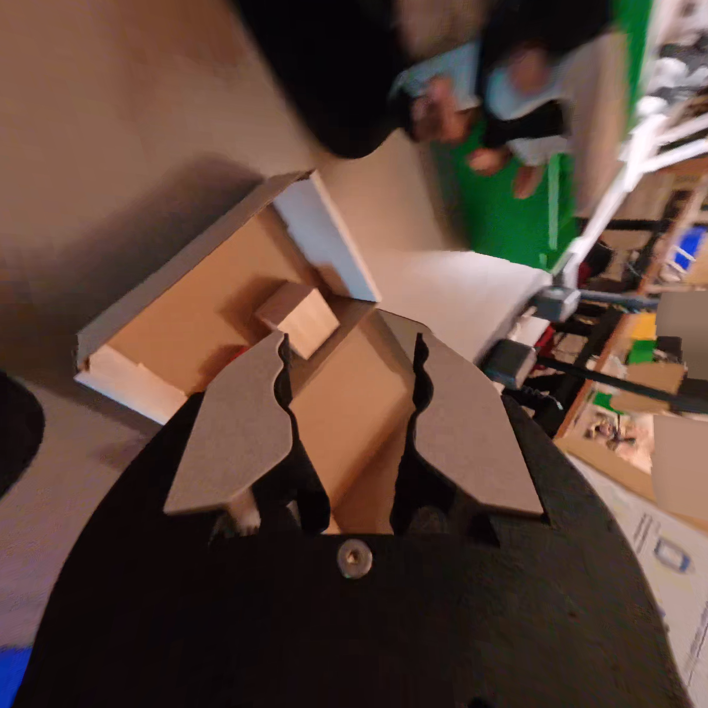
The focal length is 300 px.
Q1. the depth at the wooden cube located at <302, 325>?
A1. 21.3 centimeters or so.

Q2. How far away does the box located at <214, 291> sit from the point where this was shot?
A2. 20.4 centimeters, roughly.

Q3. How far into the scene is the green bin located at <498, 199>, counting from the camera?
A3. Close to 30.9 centimeters.

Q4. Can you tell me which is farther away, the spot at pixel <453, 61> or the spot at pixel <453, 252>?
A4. Probably the spot at pixel <453, 252>.

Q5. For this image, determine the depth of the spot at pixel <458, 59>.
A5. Close to 15.2 centimeters.

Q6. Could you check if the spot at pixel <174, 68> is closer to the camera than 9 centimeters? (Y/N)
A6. N

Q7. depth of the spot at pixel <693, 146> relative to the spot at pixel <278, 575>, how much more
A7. Approximately 68.0 centimeters.

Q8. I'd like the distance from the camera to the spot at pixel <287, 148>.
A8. Somewhere near 20.6 centimeters.

